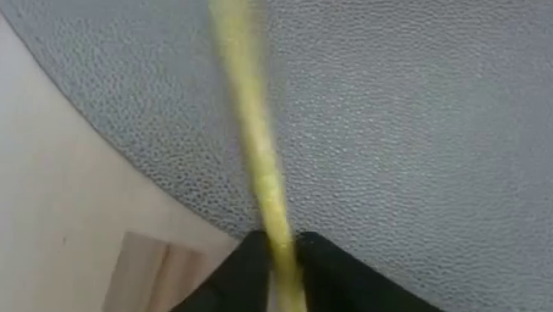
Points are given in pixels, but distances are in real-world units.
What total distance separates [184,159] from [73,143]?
0.029m

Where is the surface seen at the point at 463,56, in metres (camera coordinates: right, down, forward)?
(0.052, -0.027, 0.115)

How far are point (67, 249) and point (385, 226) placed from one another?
8.4cm

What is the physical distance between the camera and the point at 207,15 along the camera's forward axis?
0.107 meters

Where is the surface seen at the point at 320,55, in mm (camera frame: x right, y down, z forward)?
(12, -27, 110)

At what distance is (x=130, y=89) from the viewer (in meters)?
0.103

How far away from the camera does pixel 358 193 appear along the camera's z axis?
108 millimetres

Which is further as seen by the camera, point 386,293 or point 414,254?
point 414,254

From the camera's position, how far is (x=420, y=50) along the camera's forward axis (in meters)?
0.114

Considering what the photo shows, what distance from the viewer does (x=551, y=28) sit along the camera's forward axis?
119 mm

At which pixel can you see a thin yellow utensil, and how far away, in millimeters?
(250,104), 106 millimeters

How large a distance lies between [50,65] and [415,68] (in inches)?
3.87

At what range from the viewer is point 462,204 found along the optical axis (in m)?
0.111

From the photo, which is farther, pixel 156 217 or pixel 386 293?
pixel 156 217

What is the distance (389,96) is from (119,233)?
81 millimetres

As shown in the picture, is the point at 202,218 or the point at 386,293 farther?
the point at 202,218

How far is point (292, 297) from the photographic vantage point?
0.100 m

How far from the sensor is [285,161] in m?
0.106
